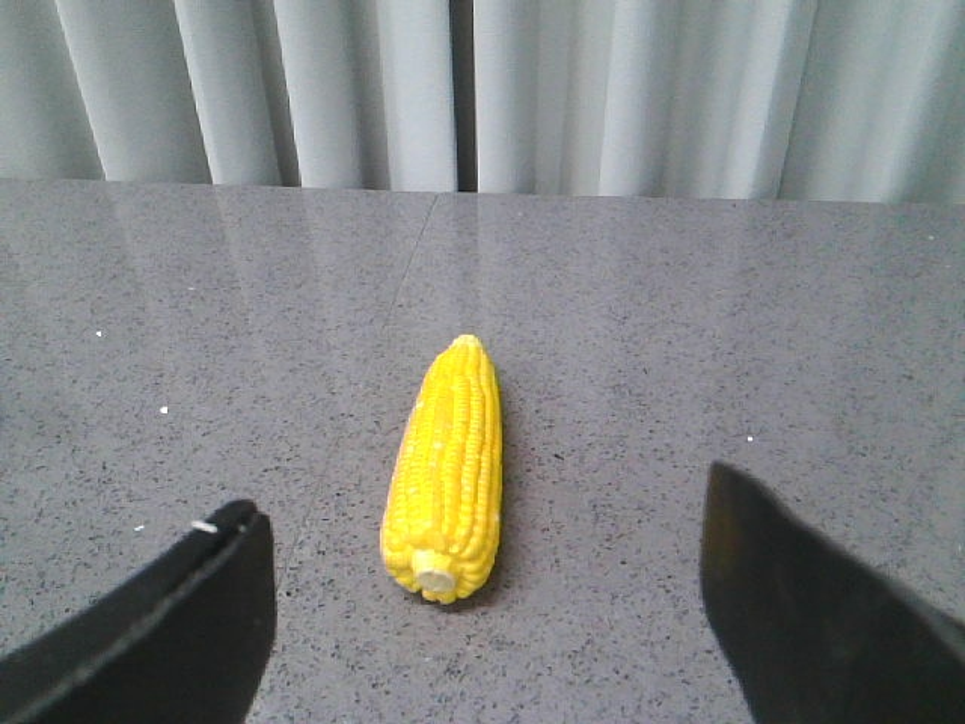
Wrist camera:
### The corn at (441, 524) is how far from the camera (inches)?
11.9 inches

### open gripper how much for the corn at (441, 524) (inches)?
1.9 inches

